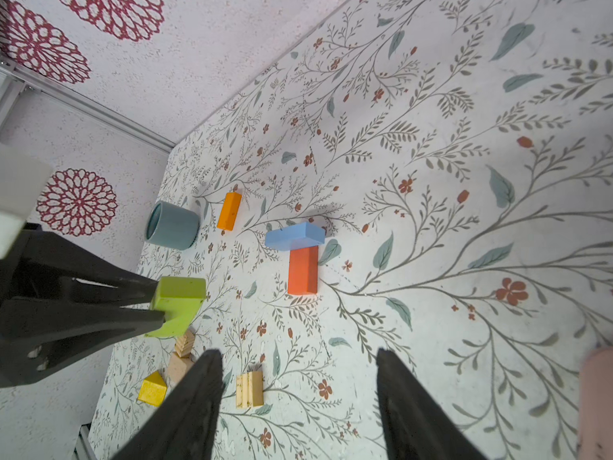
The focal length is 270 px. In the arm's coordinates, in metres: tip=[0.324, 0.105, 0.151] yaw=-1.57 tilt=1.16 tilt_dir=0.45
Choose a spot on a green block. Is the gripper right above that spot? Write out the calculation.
Green block: at (180, 303)
Where the gripper would land: (442, 366)
Offset right in the picture ≈ -0.111 m
Offset up in the picture ≈ 0.036 m
Picture right, in the arm's axes = (cos(yaw), sin(yaw)) = (cos(-1.57), sin(-1.57)) = (0.001, -1.000)
Picture up, in the arm's axes = (-sin(yaw), cos(yaw)) = (1.000, 0.001)
Move = offset right × picture right + offset up × picture up = -0.111 × (0.001, -1.000) + 0.036 × (1.000, 0.001) = (0.036, 0.111) m
Target = tip + move = (0.324, 0.105) + (0.036, 0.111) = (0.360, 0.216) m
Length of the move = √(0.036² + 0.111²) = 0.117 m
Lined up (within 0.02 m)? 0.117 ≥ 0.02, so no
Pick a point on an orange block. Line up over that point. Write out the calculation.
Orange block: at (230, 210)
Where the gripper would land: (442, 366)
Offset right in the picture ≈ -0.264 m
Offset up in the picture ≈ 0.209 m
Picture right, in the arm's axes = (cos(yaw), sin(yaw)) = (cos(-1.57), sin(-1.57)) = (0.001, -1.000)
Picture up, in the arm's axes = (-sin(yaw), cos(yaw)) = (1.000, 0.001)
Move = offset right × picture right + offset up × picture up = -0.264 × (0.001, -1.000) + 0.209 × (1.000, 0.001) = (0.209, 0.264) m
Target = tip + move = (0.324, 0.105) + (0.209, 0.264) = (0.533, 0.369) m
Length of the move = √(0.209² + 0.264²) = 0.337 m
Lined up already (within 0.02 m)? 0.337 ≥ 0.02, so no
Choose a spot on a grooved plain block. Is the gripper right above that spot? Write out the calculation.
Grooved plain block: at (250, 388)
Where the gripper would land: (442, 366)
Offset right in the picture ≈ -0.192 m
Offset up in the picture ≈ -0.016 m
Picture right, in the arm's axes = (cos(yaw), sin(yaw)) = (cos(-1.57), sin(-1.57)) = (0.001, -1.000)
Picture up, in the arm's axes = (-sin(yaw), cos(yaw)) = (1.000, 0.001)
Move = offset right × picture right + offset up × picture up = -0.192 × (0.001, -1.000) + (-0.016) × (1.000, 0.001) = (-0.016, 0.192) m
Target = tip + move = (0.324, 0.105) + (-0.016, 0.192) = (0.308, 0.297) m
Length of the move = √((-0.016)² + 0.192²) = 0.193 m
Lined up (within 0.02 m)? 0.193 ≥ 0.02, so no
